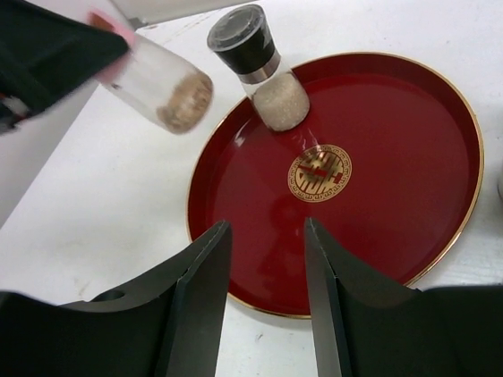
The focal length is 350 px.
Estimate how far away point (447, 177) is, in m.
0.309
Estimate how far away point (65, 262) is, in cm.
47.8
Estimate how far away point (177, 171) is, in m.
0.474
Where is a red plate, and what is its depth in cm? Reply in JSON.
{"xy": [381, 163], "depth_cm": 34.6}
